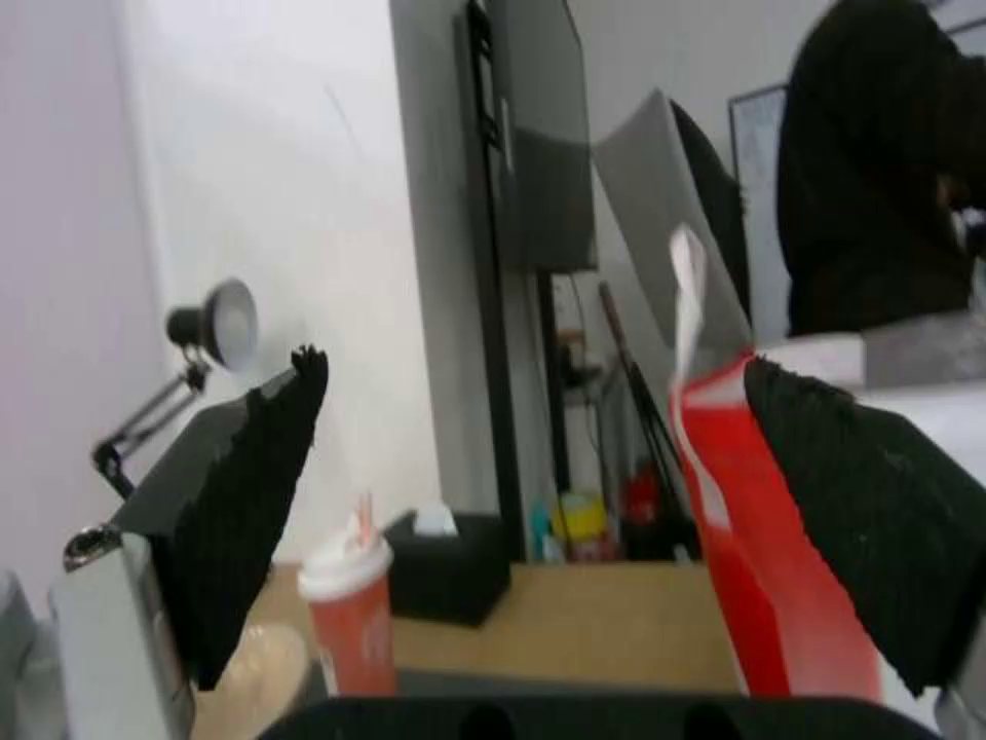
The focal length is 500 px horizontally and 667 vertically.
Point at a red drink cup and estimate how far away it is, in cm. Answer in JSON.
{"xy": [352, 615], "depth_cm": 47.0}
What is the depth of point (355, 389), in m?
1.017
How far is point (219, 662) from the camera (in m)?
0.076
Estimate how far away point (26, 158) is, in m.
1.026
